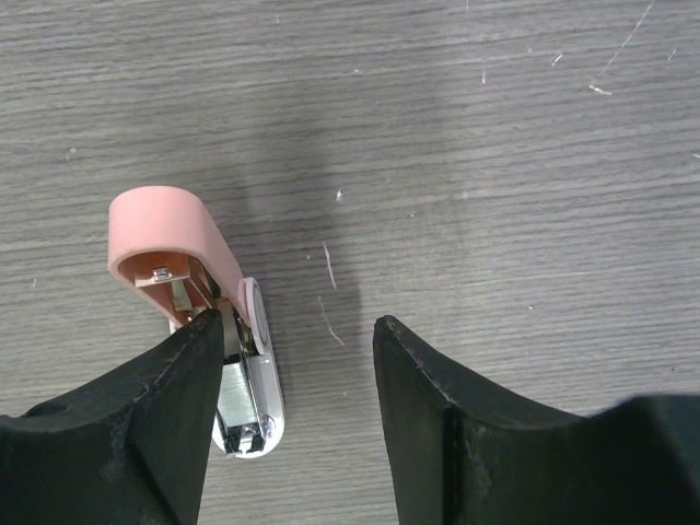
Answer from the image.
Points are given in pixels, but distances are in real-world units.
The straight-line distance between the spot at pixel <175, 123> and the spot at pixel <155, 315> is 68mm.
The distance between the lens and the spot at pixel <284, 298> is 169mm.
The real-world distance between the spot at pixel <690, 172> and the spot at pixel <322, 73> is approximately 135mm.
